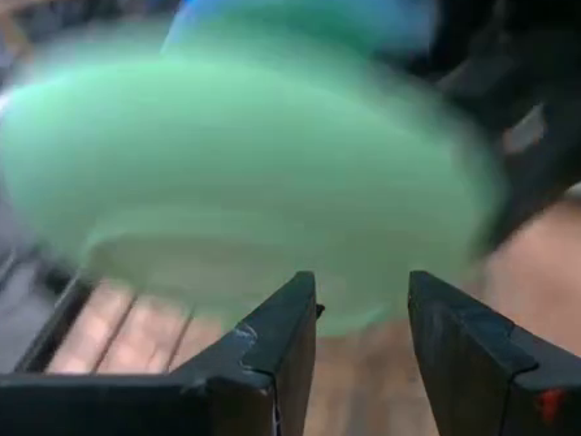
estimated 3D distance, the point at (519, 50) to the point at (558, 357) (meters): 0.166
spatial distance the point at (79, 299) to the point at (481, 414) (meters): 0.541
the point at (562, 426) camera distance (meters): 0.046
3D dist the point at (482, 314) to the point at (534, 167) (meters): 0.125
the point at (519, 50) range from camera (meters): 0.180
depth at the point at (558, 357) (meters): 0.060
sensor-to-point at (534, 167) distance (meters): 0.173
